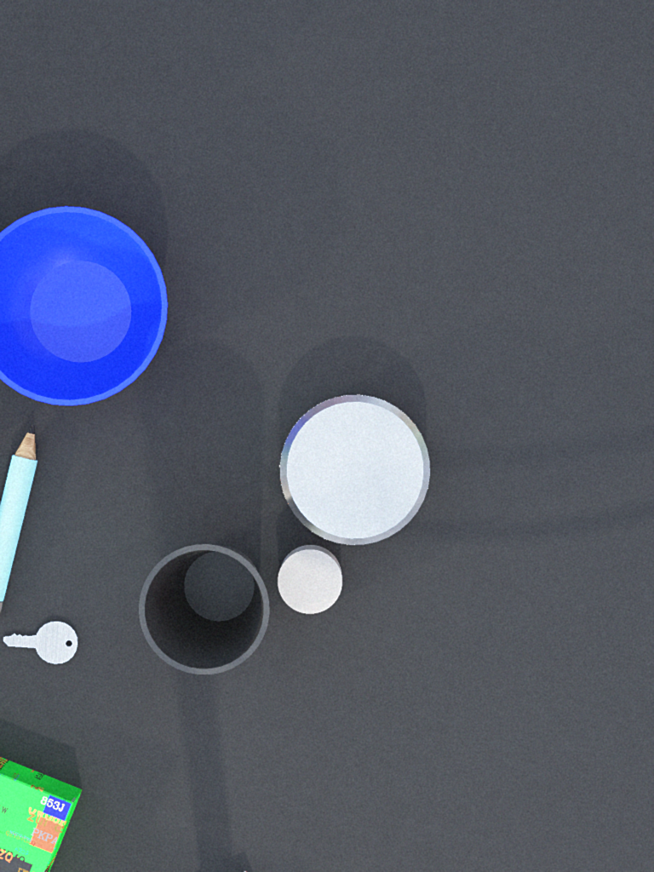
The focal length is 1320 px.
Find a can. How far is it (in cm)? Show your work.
Position in the image: (354, 469)
Endpoints: (280, 470), (429, 470)
Apparent size = 429 − 280 = 149 px
Real size ≈ 8.4 cm
Distance from the camera = focal length × real size ÷ apparent size = 1320 × 8.4 ÷ 149 = 74.4 cm
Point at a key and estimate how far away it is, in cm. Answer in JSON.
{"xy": [48, 641], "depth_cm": 77.3}
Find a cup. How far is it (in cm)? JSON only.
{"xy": [204, 609], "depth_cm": 77.2}
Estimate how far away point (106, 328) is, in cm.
77.0
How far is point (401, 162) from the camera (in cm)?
77.3
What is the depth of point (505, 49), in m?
0.772
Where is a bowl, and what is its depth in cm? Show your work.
Position in the image: (77, 306)
Endpoints: (83, 208), (83, 403)
Apparent size = 403 − 208 = 195 px
Real size ≈ 10.8 cm
Distance from the camera = focal length × real size ÷ apparent size = 1320 × 10.8 ÷ 195 = 73.1 cm
